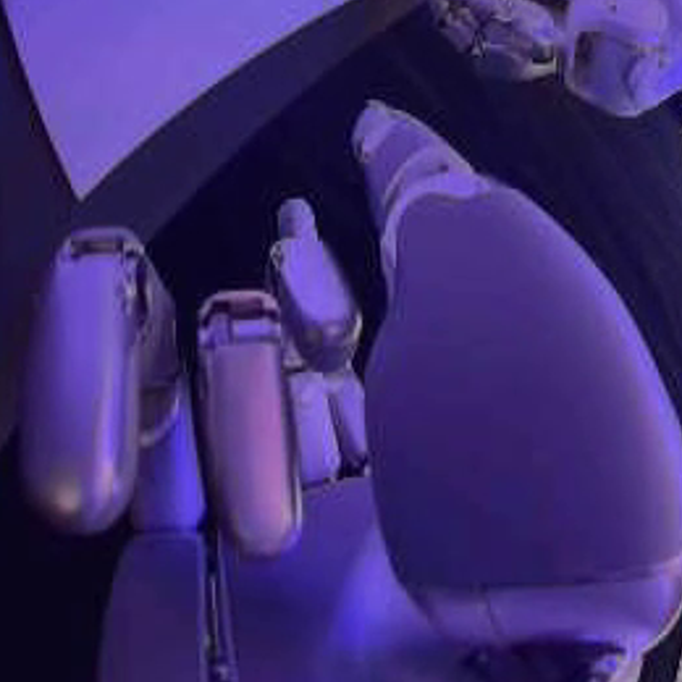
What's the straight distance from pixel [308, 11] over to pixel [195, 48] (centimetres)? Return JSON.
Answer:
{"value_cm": 12.0}
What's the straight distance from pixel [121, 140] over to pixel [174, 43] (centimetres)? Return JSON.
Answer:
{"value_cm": 5.5}
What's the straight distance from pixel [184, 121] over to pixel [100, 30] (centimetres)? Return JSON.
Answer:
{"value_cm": 12.1}
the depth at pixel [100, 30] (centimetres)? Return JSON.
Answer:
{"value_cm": 11.5}
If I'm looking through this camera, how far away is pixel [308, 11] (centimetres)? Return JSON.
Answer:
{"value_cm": 24.4}
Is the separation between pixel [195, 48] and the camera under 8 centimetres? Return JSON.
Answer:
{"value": false}
